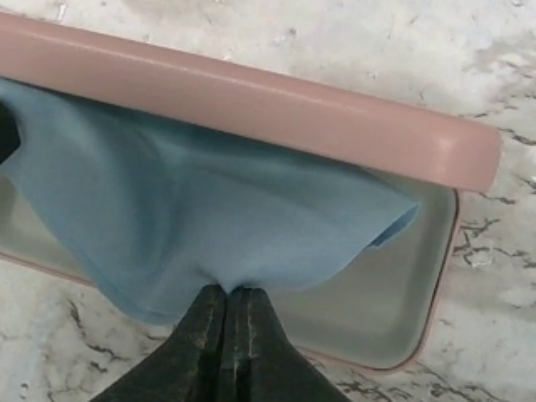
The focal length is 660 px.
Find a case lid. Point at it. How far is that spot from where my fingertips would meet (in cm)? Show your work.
Where the fingertips would meet: pixel (230, 298), depth ≈ 14.9 cm
Case lid: pixel (267, 106), depth ≈ 14.1 cm
Ahead = object depth − fingertip depth = 14.1 − 14.9 = -0.8 cm
Right of the fingertips ≈ 0.8 cm
Down from the fingertips ≈ -4.2 cm
Total distance = √(ahead² + right² + down²) = √((-0.8)² + 0.8² + (-4.2)²) = 4.3 cm
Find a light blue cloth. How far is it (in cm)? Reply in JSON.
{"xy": [166, 206], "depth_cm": 16.5}
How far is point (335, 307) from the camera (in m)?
0.221
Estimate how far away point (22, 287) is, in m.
0.246
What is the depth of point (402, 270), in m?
0.216
